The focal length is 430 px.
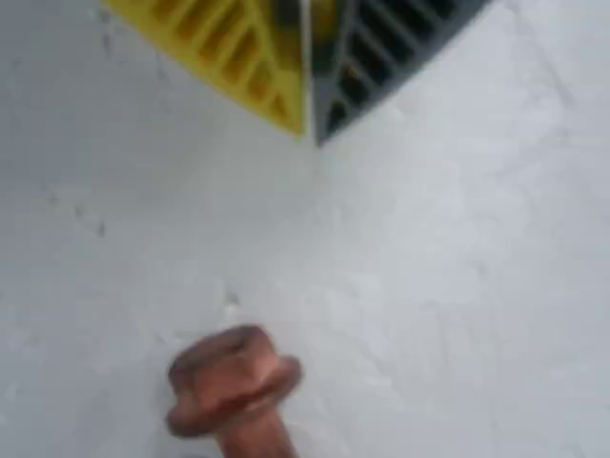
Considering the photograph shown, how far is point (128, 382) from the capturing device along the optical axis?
0.486 ft

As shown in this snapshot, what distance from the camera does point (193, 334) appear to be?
0.15 metres

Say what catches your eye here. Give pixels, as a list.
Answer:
- white mat [477, 287]
- bare bolt [233, 391]

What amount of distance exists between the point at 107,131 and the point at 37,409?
3.93 inches

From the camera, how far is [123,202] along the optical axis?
155mm

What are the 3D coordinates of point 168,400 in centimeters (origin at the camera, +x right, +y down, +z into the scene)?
(-4.2, 5.9, 14.6)

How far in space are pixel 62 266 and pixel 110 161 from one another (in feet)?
0.13

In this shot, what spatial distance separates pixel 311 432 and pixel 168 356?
54 mm

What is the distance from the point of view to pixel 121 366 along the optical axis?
0.15m

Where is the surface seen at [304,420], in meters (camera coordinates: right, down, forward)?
(0.003, 0.065, 0.144)

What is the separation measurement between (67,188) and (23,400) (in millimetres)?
75

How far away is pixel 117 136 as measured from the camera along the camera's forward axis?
15.7 centimetres

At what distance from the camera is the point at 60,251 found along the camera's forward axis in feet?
0.51

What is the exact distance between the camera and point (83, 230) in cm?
15.5

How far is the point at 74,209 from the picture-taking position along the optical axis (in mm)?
156
